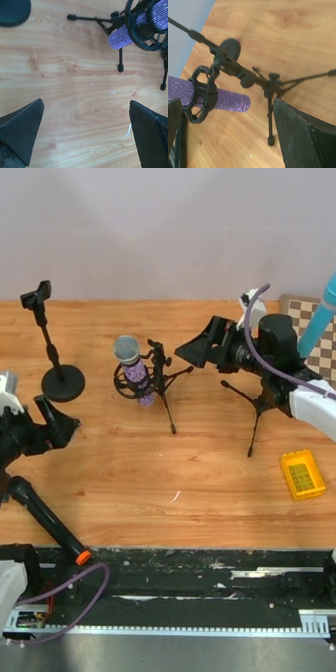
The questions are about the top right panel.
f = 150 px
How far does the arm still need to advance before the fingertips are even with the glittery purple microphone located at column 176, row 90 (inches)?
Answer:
~1.9 inches
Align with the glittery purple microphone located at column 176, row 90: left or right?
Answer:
left
